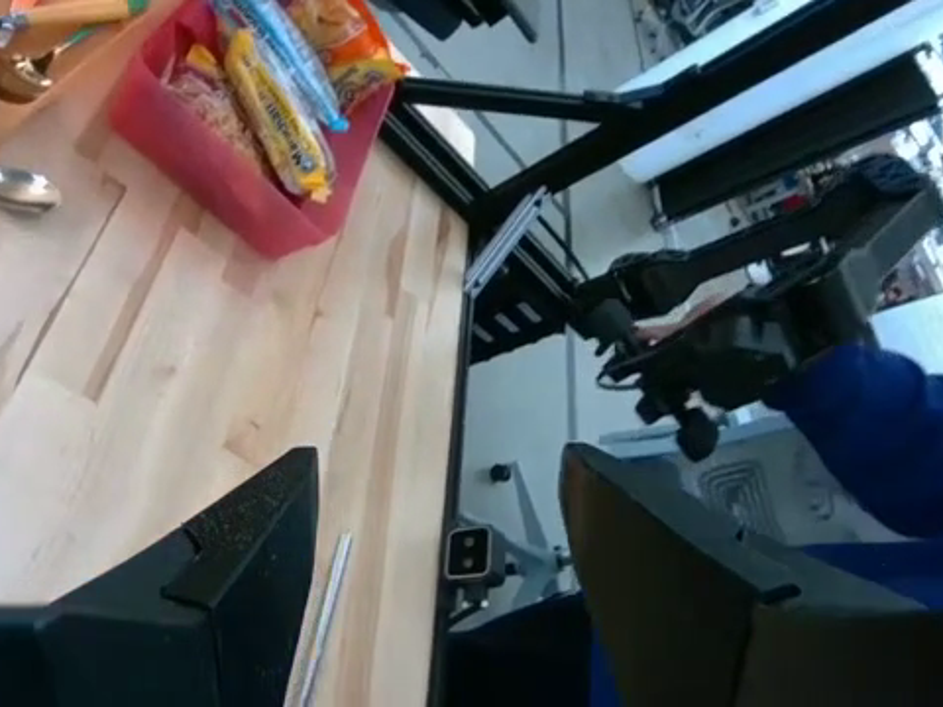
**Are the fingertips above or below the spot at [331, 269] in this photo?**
below

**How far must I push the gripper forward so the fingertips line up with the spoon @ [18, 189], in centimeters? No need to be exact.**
approx. 30 cm

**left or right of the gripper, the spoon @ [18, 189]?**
left

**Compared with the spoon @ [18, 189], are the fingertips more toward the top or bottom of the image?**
bottom

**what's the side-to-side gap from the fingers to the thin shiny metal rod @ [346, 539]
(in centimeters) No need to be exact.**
4 cm to the left

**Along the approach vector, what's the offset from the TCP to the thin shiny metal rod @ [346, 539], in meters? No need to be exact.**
approx. 0.31 m

